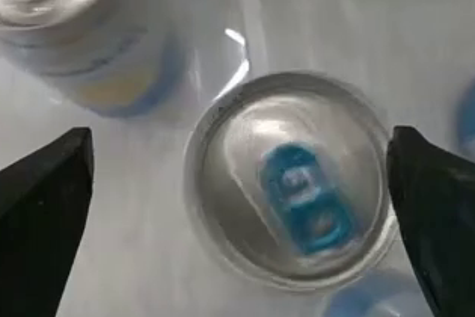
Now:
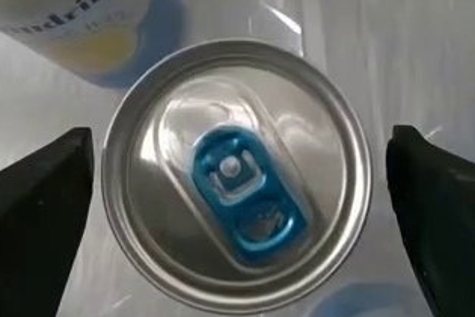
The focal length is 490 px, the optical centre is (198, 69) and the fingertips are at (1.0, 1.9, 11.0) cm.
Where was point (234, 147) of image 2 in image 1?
[293, 162]
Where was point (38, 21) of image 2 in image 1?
[82, 66]
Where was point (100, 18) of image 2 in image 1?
[129, 58]
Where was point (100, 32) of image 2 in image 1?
[129, 70]
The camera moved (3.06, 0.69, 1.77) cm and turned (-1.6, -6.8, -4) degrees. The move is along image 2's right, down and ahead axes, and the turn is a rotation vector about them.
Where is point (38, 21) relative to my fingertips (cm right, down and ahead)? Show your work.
Same point in image 1: (82, 66)
Lens distortion: small
Without the rotation = (82, 66) rotated by (1.6, 6.8, 4) degrees = (143, 47)
Shift in x = 143 - 38 = 105 px
Pixels from centre = 143 - 198 = -55 px
Depth = (focal length * move right - pixels from centre * move ahead) / shift = (490 * 3.06 - (-55) * 1.77) / 105 = (1499.4 - (-97.35)) / 105 = 1596.75 / 105 = 15.2 cm
Right of the camera = (x - centre x) * depth / focal length = (38 - 198) * 15.2 / 490 = -5.0 cm
Down from the camera = (y - centre y) * depth / focal length = (21 - 69) * 15.2 / 490 = -1.5 cm
Offset = (right, down, depth) - fingertips = (-5.0, -1.5, 15.2) - (1.0, 1.9, 11.0) = (-6.0, -3.4, 4.2) cm
Would the fingertips close on that exact spot? no
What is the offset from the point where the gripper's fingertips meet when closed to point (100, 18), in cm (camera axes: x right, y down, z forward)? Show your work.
Same point in image 1: (129, 58)
Lens distortion: small
Without the rotation = (129, 58) rotated by (1.6, 6.8, 4) degrees = (189, 42)
Shift in x = 189 - 100 = 89 px
Pixels from centre = 189 - 198 = -9 px
Depth = (focal length * move right - pixels from centre * move ahead) / shift = (490 * 3.06 - (-9) * 1.77) / 89 = (1499.4 - (-15.93)) / 89 = 1515.33 / 89 = 17.0 cm
Right of the camera = (x - centre x) * depth / focal length = (100 - 198) * 17.0 / 490 = -3.4 cm
Down from the camera = (y - centre y) * depth / focal length = (18 - 69) * 17.0 / 490 = -1.8 cm
Offset = (right, down, depth) - fingertips = (-3.4, -1.8, 17.0) - (1.0, 1.9, 11.0) = (-4.4, -3.7, 6.0) cm
Would the fingertips close on that exact spot? no
